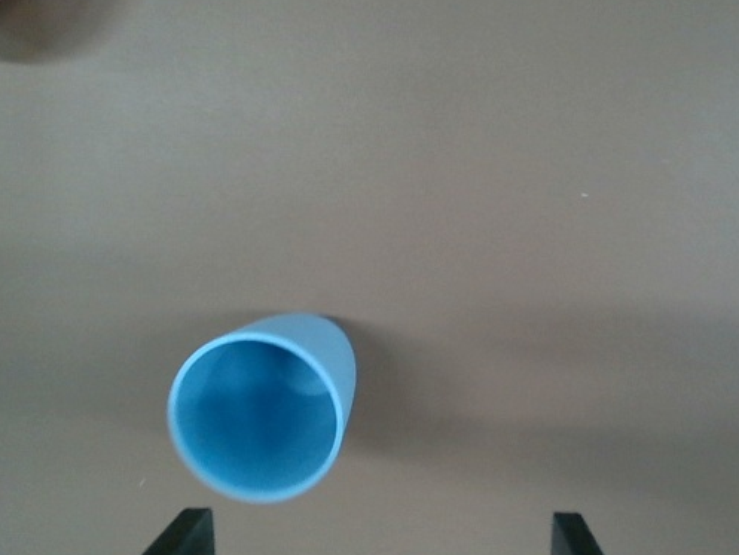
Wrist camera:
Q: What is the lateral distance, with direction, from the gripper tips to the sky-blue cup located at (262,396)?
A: Left: 8.4 centimeters
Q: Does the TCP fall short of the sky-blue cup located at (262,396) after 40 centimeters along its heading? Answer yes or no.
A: No
